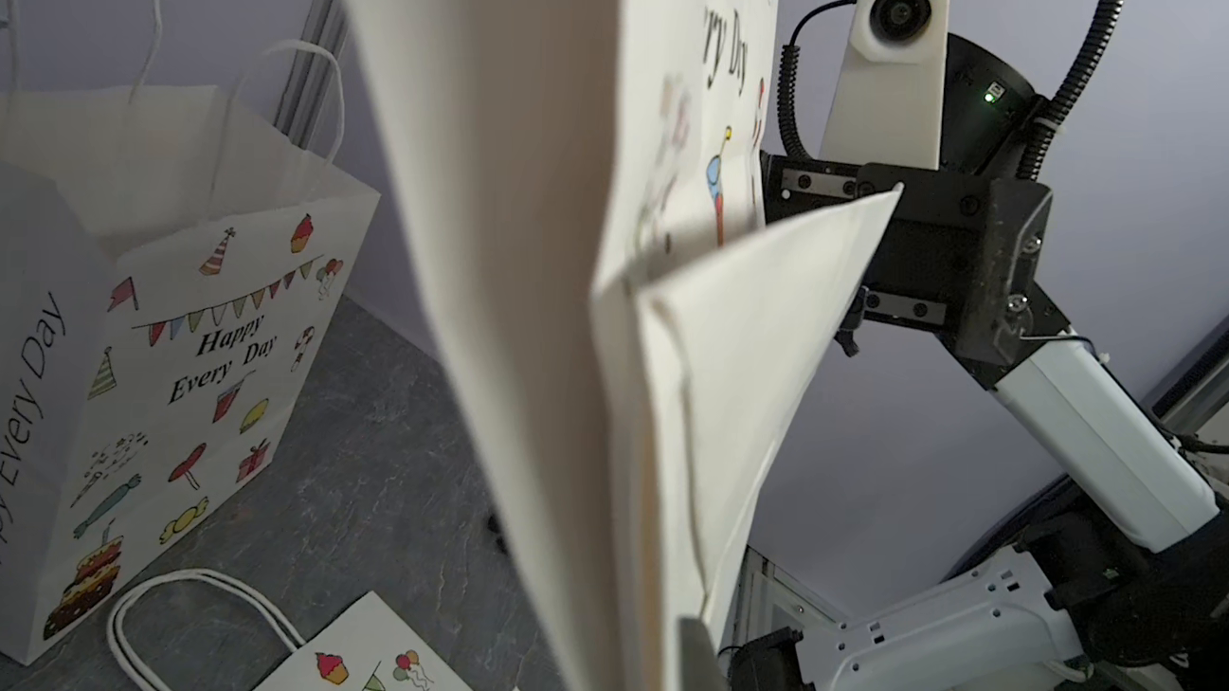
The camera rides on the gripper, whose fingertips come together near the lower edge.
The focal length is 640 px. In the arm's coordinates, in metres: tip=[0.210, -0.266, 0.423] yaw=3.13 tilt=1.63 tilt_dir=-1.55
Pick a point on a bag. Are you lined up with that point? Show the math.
Bag: at (99, 250)
Where the gripper would land if it went straight down: below the image
Gap right in the image ≈ -0.214 m
Gap up in the image ≈ 0.214 m
Image right, in the arm's axes = (cos(yaw), sin(yaw)) = (cos(3.13), sin(3.13)) = (-1.000, 0.012)
Image up, in the arm's axes = (-sin(yaw), cos(yaw)) = (-0.012, -1.000)
Move = gap right · image right + gap up · image up = -0.214 · (-1.000, 0.012) + 0.214 · (-0.012, -1.000) = (0.211, -0.217) m
Goal = tip + move = (0.210, -0.266) + (0.211, -0.217) = (0.421, -0.483) m
Distance to move = √(0.211² + (-0.217)²) = 0.303 m
Lined up (within 0.02 m)? 0.303 ≥ 0.02, so no
